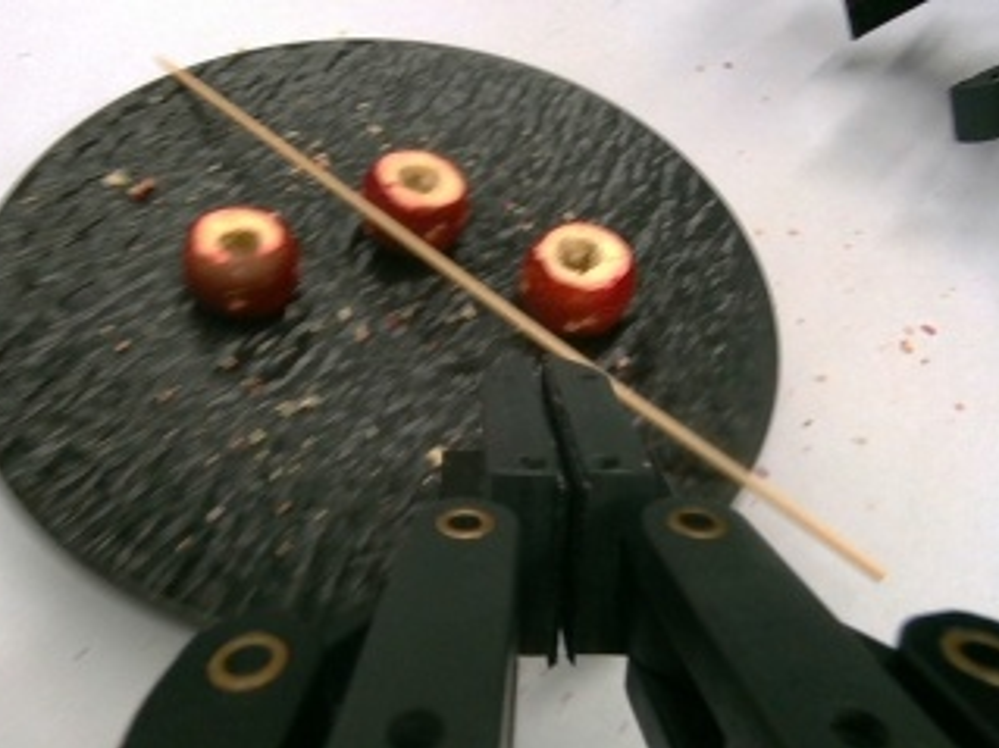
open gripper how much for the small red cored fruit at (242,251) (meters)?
0.028m
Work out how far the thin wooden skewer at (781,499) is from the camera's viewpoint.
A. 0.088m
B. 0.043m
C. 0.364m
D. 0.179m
D
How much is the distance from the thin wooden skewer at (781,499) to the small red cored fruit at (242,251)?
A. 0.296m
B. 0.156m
B
